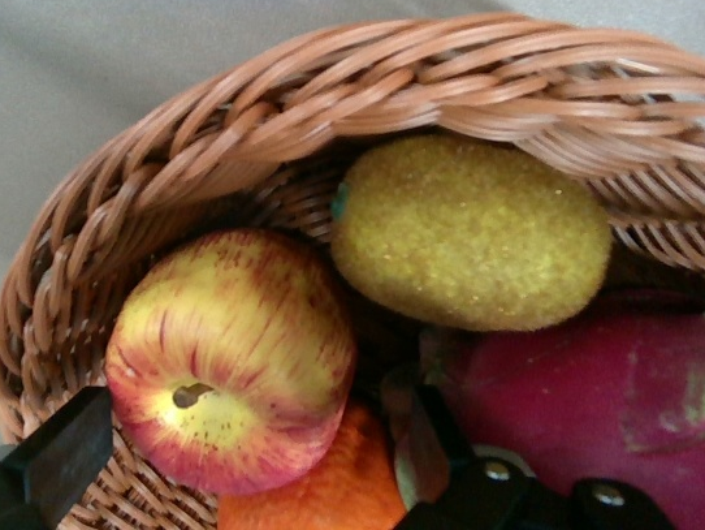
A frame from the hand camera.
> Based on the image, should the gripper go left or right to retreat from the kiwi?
left
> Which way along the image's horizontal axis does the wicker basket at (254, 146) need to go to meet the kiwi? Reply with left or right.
right
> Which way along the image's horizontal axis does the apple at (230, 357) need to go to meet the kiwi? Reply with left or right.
right
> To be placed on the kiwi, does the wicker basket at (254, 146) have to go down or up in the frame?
down
